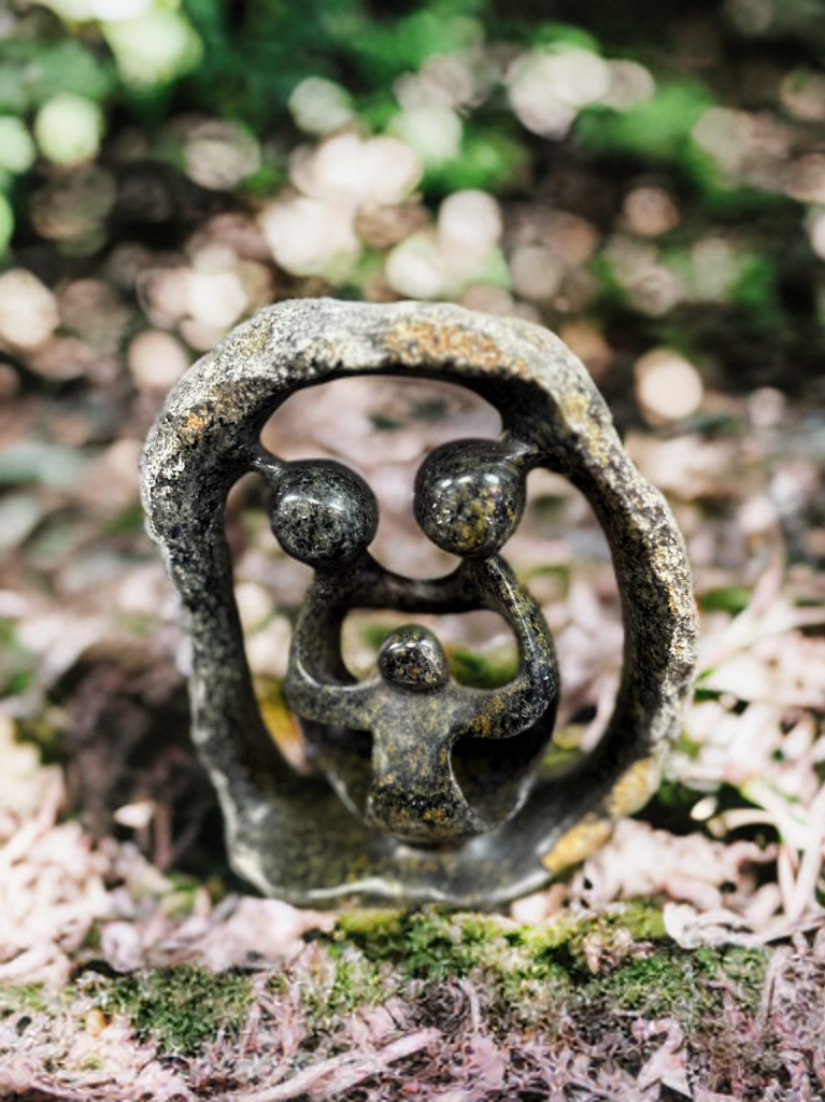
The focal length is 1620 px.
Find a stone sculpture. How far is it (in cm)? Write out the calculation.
Location: (412, 719)
Opposite edges: (341, 305), (473, 904)
Apparent size = sqrt((473 - 341)**2 + (904 - 305)**2) = 613 px
Actual size ~ 16.5 cm
Distance = focal length * actual size / apparent size = 1620 * 16.5 / 613 = 43.6 cm
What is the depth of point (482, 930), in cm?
45.9
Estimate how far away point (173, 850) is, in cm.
49.7
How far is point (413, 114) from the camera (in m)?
0.587
